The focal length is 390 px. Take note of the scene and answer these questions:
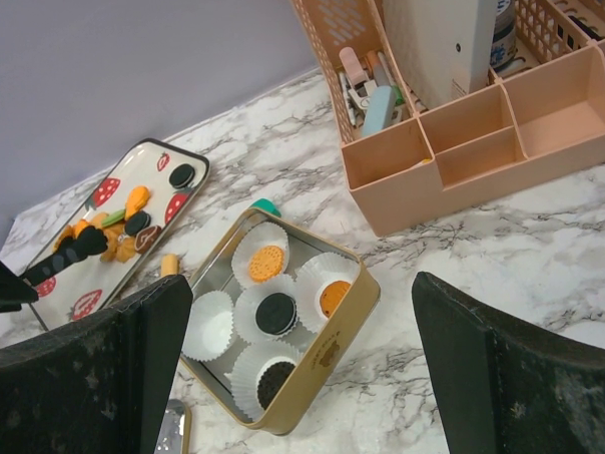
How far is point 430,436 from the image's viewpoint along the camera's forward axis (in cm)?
31.3

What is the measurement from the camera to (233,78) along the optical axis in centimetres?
69.3

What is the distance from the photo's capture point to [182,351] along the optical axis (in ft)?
1.423

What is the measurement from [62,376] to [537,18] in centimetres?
53.5

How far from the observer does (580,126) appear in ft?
1.220

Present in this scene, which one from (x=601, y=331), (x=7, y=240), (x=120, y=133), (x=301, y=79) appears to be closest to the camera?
(x=601, y=331)

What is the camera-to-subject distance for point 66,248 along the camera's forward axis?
0.553m

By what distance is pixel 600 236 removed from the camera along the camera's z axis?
33.5 cm

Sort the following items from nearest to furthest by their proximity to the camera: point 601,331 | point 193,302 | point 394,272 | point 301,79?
point 601,331 → point 394,272 → point 193,302 → point 301,79

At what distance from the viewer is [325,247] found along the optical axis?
415 mm

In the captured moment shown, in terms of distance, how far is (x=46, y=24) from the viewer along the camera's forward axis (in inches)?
23.59

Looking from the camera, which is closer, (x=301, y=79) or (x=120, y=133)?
(x=301, y=79)

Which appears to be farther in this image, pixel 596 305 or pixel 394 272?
pixel 394 272

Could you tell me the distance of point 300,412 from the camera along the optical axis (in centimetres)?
36.2

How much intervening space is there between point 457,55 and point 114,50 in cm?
53.4

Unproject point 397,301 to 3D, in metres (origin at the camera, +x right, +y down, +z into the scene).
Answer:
(0.094, 0.074, 0.388)

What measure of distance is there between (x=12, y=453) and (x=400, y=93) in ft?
1.643

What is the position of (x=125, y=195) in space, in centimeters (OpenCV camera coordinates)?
(-32.2, -5.6, 72.1)

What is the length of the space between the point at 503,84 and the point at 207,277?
0.371 m

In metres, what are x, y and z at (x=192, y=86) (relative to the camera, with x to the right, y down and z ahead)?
(-0.194, -0.247, 0.699)

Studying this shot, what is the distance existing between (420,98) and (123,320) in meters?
0.493

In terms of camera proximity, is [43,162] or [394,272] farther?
[43,162]
